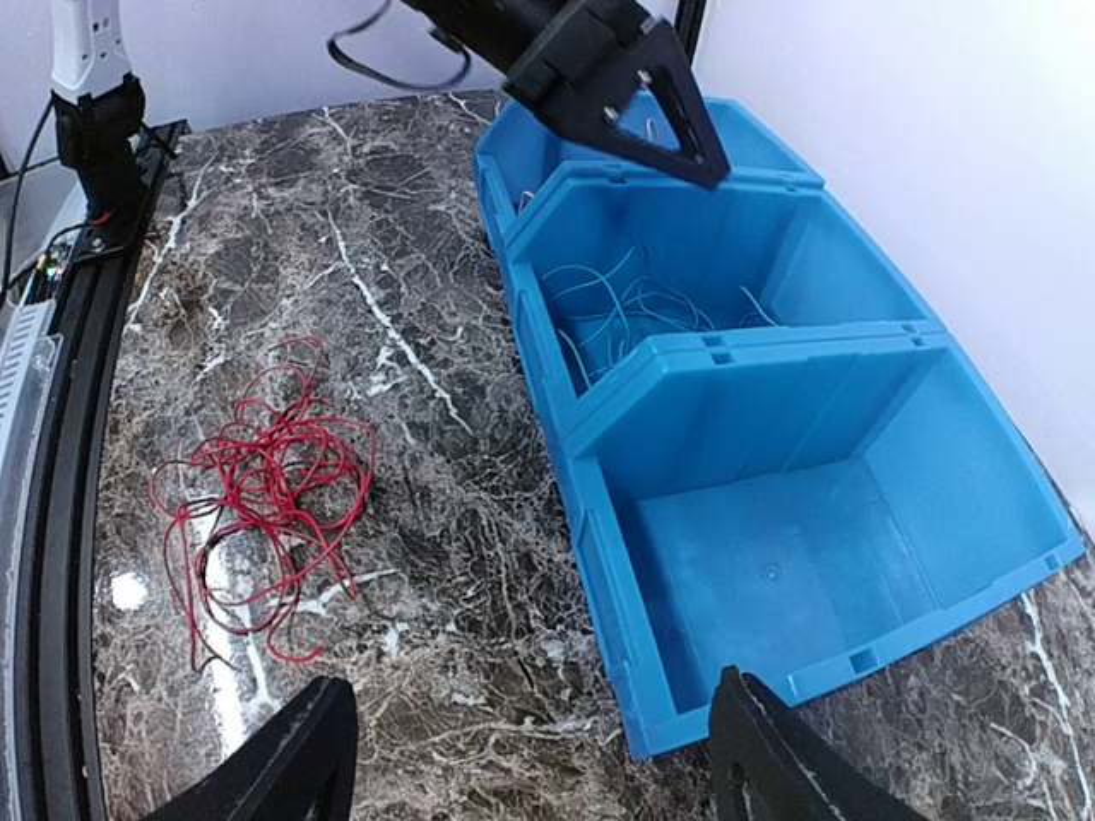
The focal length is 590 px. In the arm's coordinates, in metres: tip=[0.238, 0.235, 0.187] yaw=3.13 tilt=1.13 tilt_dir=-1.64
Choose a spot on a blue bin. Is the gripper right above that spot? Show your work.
Blue bin: pixel (796, 512)
Where the gripper would land: (486, 773)
Error right in the image ≈ 0.183 m
Error up in the image ≈ 0.142 m
Image right, in the arm's axes = (cos(yaw), sin(yaw)) = (cos(3.13), sin(3.13)) = (-1.000, 0.012)
Image up, in the arm's axes = (-sin(yaw), cos(yaw)) = (-0.012, -1.000)
Move = error right × image right + error up × image up = 0.183 × (-1.000, 0.012) + 0.142 × (-0.012, -1.000) = (-0.185, -0.140) m
Target = tip + move = (0.238, 0.235) + (-0.185, -0.140) = (0.053, 0.095) m
Length of the move = √((-0.185)² + (-0.140)²) = 0.232 m
Lined up (within 0.02 m)? 0.232 ≥ 0.02, so no
